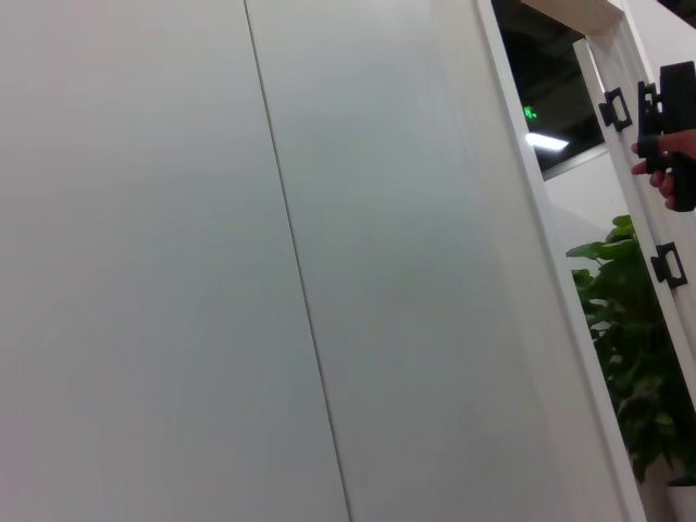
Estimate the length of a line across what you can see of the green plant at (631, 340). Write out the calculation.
Real size ≈ 122.0 cm
Edge pixels: (600, 242), (671, 465)
Size in pixels = √((671 - 600)² + (465 - 242)²) = 234 px
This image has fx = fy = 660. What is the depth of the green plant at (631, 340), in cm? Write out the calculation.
Depth = focal length × real size / size in pixels = 660 × 122.0 / 234 = 344.1 cm
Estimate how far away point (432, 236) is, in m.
0.995
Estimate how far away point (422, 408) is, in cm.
86.4
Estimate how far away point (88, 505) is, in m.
0.541
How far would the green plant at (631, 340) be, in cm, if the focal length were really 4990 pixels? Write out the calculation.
Depth = focal length × real size / size in pixels = 4990 × 122.0 / 234 = 2601.6 cm
